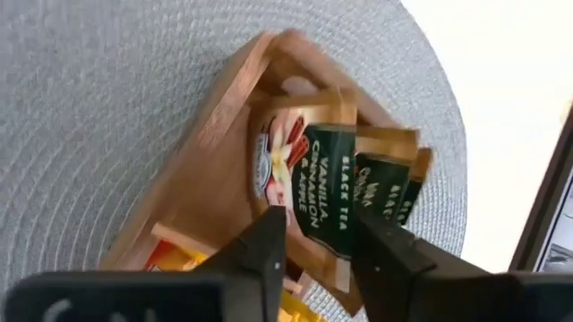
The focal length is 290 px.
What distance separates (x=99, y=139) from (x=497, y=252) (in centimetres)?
35.9

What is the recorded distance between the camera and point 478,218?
0.889 ft

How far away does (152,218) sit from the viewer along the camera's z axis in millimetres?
100

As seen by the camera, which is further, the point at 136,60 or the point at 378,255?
the point at 136,60

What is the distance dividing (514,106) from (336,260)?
28.4cm

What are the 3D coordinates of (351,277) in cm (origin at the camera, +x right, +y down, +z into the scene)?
(2.1, 3.9, 9.7)

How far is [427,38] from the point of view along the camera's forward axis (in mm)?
212

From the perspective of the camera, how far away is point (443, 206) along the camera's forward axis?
0.244 metres

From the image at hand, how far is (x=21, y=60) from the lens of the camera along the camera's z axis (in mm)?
115

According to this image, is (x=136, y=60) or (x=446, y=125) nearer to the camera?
(x=136, y=60)

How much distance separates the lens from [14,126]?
0.384 ft

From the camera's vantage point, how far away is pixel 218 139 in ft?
0.351

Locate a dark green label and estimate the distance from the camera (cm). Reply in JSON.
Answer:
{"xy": [309, 170], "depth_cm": 9.8}

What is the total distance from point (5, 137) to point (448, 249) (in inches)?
12.07

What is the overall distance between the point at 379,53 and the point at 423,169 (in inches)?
4.54

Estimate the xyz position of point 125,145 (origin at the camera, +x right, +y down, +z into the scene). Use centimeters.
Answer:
(-7.6, -0.8, 13.5)

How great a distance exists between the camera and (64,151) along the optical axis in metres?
0.125

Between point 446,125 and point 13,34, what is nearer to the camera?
point 13,34
